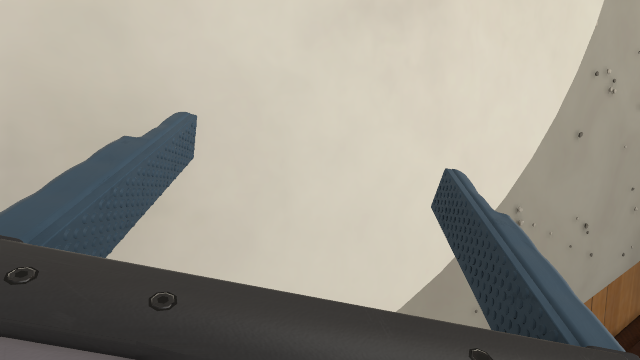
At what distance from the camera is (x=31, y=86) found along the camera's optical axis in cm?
23.4

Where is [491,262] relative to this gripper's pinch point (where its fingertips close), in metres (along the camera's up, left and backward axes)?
(-0.039, -0.063, 0.064)

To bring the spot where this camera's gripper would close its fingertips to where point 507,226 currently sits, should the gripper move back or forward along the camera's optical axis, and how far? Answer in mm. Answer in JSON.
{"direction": "back", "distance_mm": 53}

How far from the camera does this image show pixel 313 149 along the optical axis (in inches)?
13.42

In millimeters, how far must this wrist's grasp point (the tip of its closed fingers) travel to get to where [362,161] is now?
167

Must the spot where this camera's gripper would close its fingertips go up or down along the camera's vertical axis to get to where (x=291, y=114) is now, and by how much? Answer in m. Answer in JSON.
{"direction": "up", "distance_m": 0.044}

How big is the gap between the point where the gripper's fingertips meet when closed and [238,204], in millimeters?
129

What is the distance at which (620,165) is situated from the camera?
160.1cm

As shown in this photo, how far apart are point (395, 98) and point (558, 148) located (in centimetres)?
121.8

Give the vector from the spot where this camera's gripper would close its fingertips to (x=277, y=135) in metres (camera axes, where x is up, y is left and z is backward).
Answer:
(0.027, 0.034, -0.113)

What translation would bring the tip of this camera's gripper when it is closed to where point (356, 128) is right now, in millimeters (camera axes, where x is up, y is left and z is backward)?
(38, -34, -151)

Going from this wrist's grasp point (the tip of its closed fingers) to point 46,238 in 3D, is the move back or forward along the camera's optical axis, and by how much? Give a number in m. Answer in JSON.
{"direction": "back", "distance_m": 0.114}

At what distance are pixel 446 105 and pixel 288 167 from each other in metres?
0.19

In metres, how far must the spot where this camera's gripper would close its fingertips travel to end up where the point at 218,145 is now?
0.12

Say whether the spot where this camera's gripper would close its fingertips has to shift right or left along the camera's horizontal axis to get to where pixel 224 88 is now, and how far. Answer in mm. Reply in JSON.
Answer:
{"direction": "left", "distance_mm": 70}

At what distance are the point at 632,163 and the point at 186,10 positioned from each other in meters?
1.96

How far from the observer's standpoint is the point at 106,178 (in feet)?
0.41

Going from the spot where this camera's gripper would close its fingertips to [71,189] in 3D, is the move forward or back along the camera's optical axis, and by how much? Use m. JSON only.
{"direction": "back", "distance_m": 0.094}

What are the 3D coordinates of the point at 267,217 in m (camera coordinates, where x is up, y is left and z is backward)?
(-0.031, 0.044, -0.332)

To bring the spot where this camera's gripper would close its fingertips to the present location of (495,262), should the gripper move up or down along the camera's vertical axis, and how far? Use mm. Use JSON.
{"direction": "down", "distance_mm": 38}
